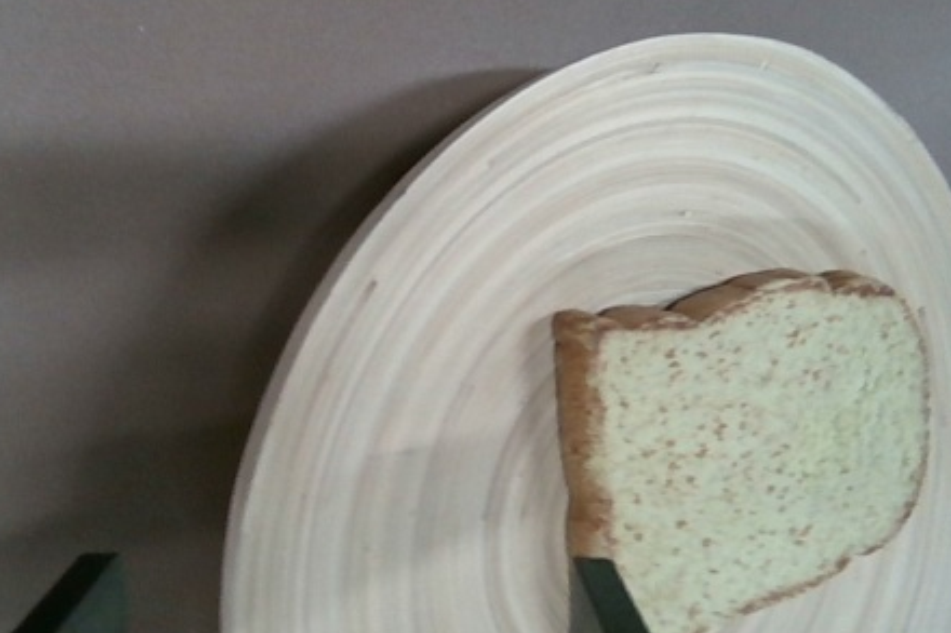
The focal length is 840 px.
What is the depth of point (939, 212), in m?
0.294
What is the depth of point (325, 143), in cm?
23.5
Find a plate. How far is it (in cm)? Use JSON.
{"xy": [666, 167], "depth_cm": 25.3}
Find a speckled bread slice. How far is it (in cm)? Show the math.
Position in the image: (744, 426)
Edge pixels: (714, 286), (777, 599)
Size in pixels = √((777 - 714)² + (599 - 286)²) = 319 px
Real size ≈ 11.0 cm
Distance = focal length × real size / size in pixels = 840 × 11.0 / 319 = 29.0 cm
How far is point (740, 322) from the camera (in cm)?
26.3
